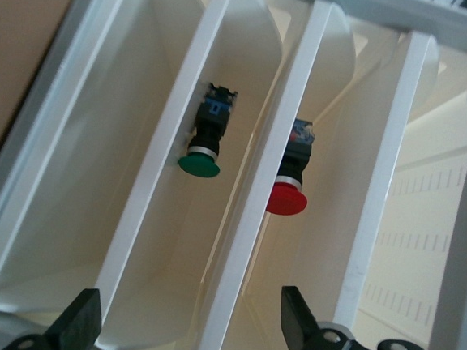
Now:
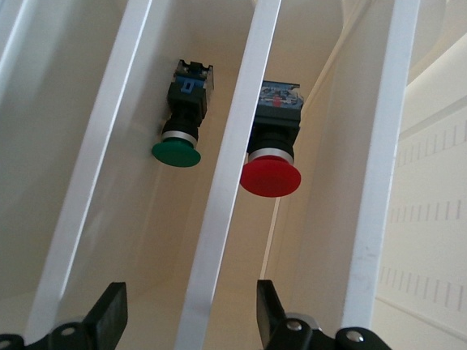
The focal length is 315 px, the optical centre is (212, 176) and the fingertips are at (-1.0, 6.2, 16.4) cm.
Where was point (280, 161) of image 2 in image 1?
[291, 188]
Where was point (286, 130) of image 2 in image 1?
[298, 161]
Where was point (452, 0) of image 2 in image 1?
[442, 73]
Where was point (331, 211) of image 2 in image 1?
[328, 233]
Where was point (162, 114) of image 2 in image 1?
[188, 128]
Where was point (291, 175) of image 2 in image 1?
[299, 200]
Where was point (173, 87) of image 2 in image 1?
[202, 108]
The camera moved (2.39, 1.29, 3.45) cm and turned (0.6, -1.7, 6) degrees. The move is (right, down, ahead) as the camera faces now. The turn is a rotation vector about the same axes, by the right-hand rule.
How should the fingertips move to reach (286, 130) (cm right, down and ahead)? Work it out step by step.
In image 1: (298, 161)
Lens distortion: small
Corrected for the turn = (298, 161) rotated by (-0.6, 1.7, -6) degrees = (306, 155)
Disparity in y = 155 - 130 = 25 px
Pixels from centre = 155 - 176 = -21 px
Depth = (focal length · move down - pixels from centre · move ahead) / disparity = (315 · 1.29 - (-21) · 3.45) / 25 = (406.35 - (-72.45)) / 25 = 478.8 / 25 = 19.2 cm
Right of the camera = (x - centre x) · depth / focal length = (286 - 212) · 19.2 / 315 = 4.5 cm
Down from the camera = (y - centre y) · depth / focal length = (130 - 176) · 19.2 / 315 = -2.8 cm
From the fingertips = (right, down, depth) - fingertips = (4.5, -2.8, 19.2) - (-1.0, 6.2, 16.4) = (5.5, -9.0, 2.8) cm
Would the fingertips close on that exact spot? no
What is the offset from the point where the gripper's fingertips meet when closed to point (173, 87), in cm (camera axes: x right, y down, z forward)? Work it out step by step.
In image 1: (202, 108)
Lens distortion: small
Corrected for the turn = (202, 108) rotated by (-0.6, 1.7, -6) degrees = (204, 112)
Disparity in x = 204 - 173 = 31 px
Pixels from centre = 204 - 212 = -8 px
Depth = (focal length · move right - pixels from centre · move ahead) / disparity = (315 · 2.39 - (-8) · 3.45) / 31 = (752.85 - (-27.6)) / 31 = 780.45 / 31 = 25.2 cm
Right of the camera = (x - centre x) · depth / focal length = (173 - 212) · 25.2 / 315 = -3.1 cm
Down from the camera = (y - centre y) · depth / focal length = (87 - 176) · 25.2 / 315 = -7.1 cm
From the fingertips = (right, down, depth) - fingertips = (-3.1, -7.1, 25.2) - (-1.0, 6.2, 16.4) = (-2.1, -13.3, 8.8) cm
Would the fingertips close on that exact spot? no
